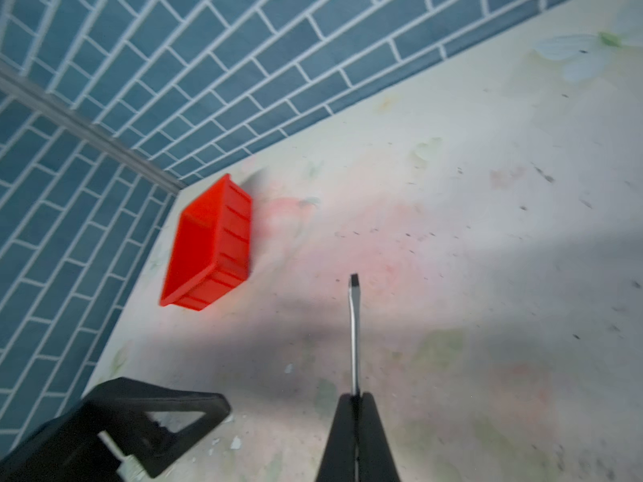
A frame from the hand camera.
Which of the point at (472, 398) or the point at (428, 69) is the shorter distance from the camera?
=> point at (472, 398)
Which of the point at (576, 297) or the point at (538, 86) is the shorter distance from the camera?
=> point at (576, 297)
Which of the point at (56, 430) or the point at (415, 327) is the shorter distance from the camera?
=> point at (56, 430)
